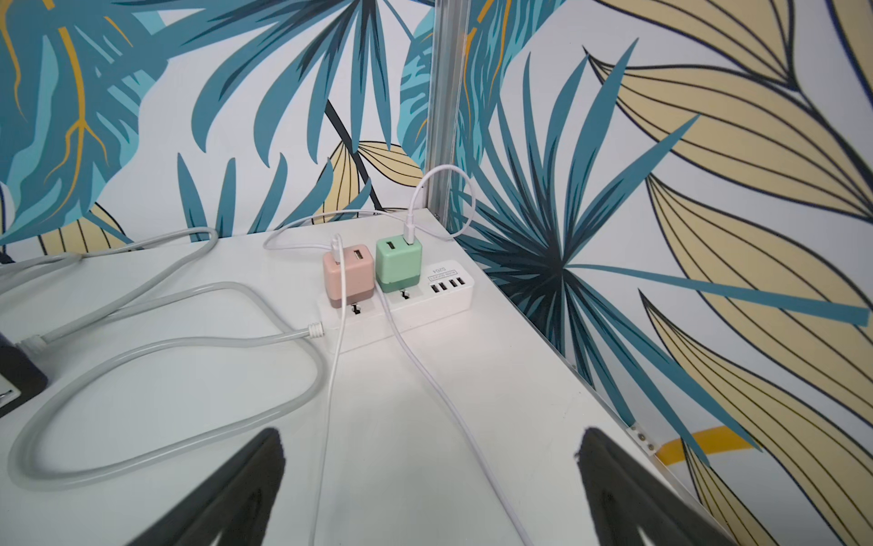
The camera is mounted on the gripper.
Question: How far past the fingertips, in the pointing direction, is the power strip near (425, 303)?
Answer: 20.3 centimetres.

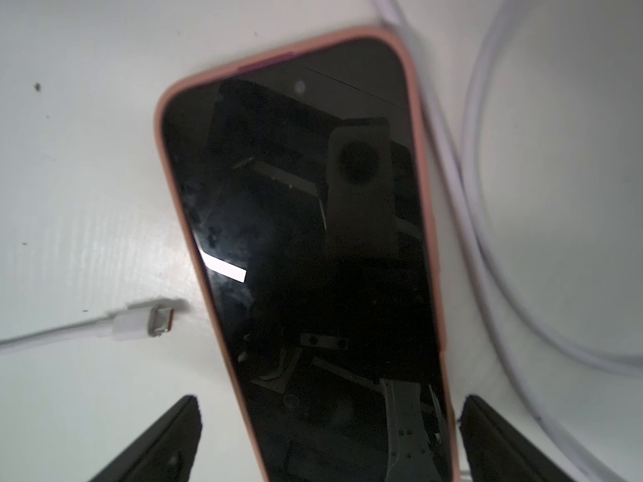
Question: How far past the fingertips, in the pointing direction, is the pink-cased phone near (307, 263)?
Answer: 1.5 centimetres.

